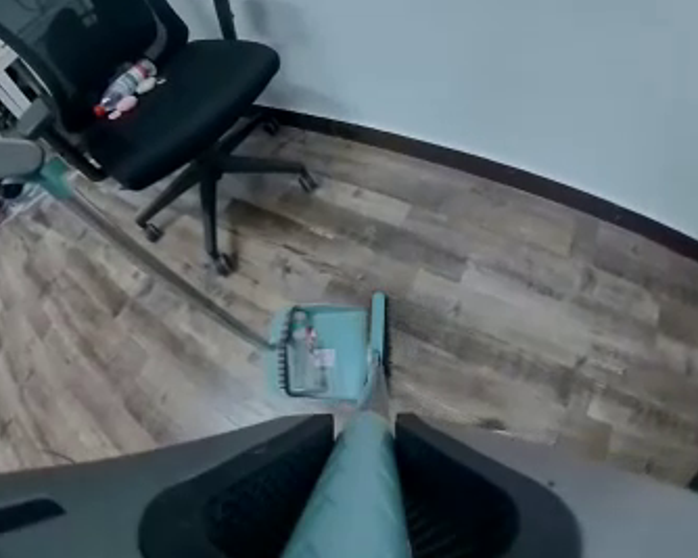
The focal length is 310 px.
Give me the range from the camera to pixel column 406, row 350. I need it in m. Tell me briefly.
About 0.773 meters.

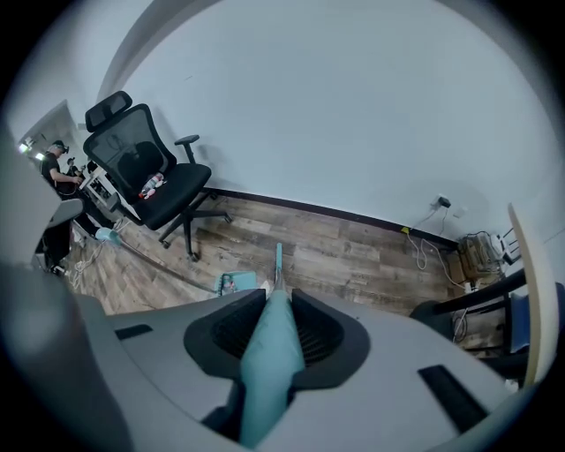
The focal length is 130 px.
Give me the range from the camera to pixel column 198, row 165. I need it in m. Tell me briefly.
About 0.766 meters.

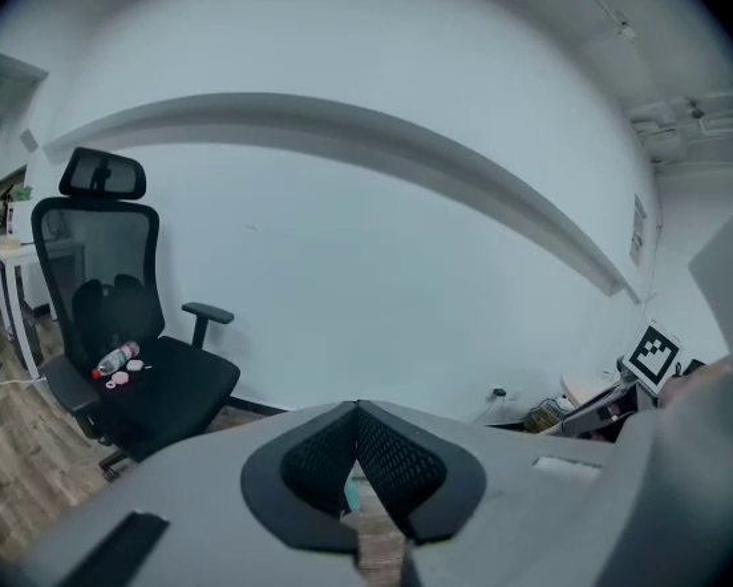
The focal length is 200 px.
Give me the range from the camera to pixel column 247, row 129. I need it in m. Tell me briefly.
About 0.644 meters.

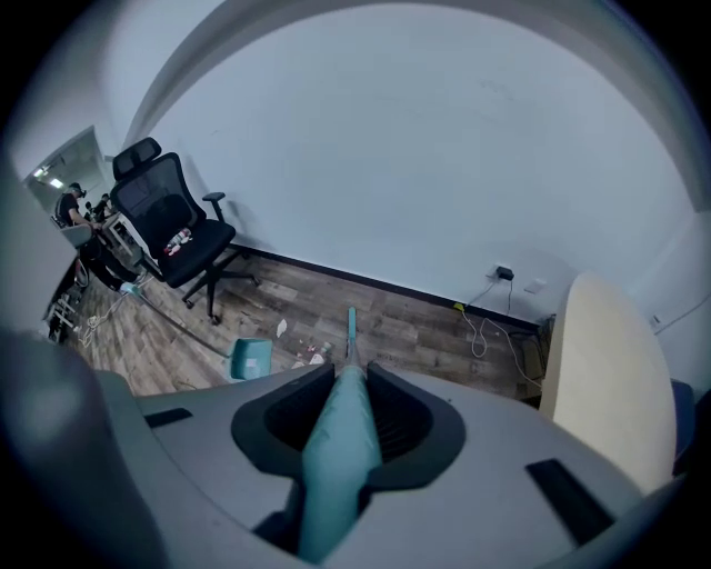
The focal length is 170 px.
Give me the range from the camera to pixel column 308, row 131. I need it in m. Tell me briefly.
About 0.514 meters.

